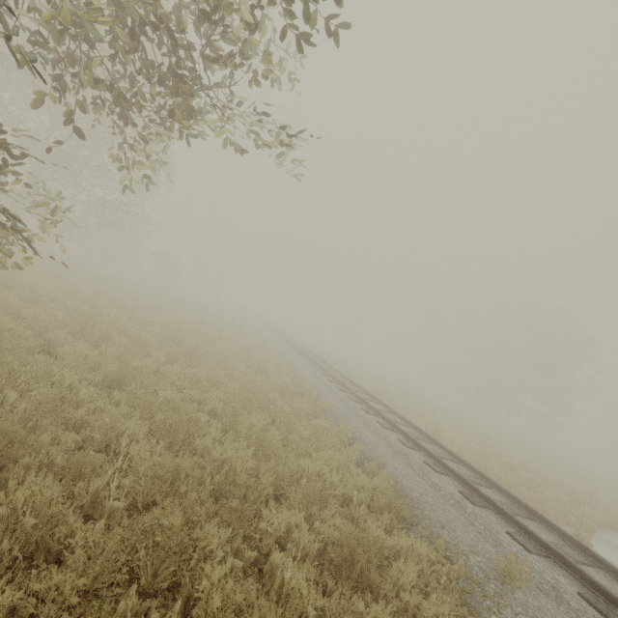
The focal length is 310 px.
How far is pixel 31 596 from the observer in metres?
2.35

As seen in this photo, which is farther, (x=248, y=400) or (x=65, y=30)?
(x=248, y=400)

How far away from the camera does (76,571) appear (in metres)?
2.68

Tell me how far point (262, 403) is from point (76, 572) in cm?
601

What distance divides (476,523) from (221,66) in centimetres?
932

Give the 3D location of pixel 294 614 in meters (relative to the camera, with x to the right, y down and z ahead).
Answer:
(-0.14, 3.04, 3.08)

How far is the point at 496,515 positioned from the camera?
21.7 feet

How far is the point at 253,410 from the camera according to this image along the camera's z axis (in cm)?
763

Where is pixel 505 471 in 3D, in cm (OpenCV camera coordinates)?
(771, 638, 1212)

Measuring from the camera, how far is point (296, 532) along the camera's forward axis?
413cm

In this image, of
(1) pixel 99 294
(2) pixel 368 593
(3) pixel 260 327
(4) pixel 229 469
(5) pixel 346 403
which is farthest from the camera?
(3) pixel 260 327

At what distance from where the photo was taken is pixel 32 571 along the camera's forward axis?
2549mm

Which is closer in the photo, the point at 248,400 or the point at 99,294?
the point at 248,400

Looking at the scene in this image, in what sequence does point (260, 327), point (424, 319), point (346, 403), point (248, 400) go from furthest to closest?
point (424, 319) > point (260, 327) > point (346, 403) > point (248, 400)

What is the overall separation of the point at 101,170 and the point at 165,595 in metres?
20.8

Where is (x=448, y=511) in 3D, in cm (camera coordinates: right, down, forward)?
(280, 405, 619)

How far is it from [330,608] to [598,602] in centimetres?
462

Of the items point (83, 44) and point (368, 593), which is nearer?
point (368, 593)

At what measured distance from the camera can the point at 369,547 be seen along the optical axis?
158 inches

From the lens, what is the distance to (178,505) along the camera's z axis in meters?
3.63

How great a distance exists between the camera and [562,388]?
3288cm
